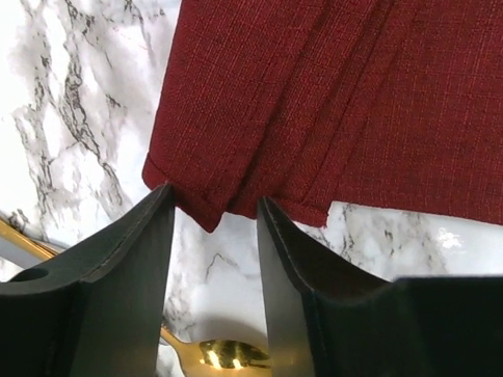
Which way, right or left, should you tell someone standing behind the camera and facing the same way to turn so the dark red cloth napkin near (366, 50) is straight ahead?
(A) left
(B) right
B
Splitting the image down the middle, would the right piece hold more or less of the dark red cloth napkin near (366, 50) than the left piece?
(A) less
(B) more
B
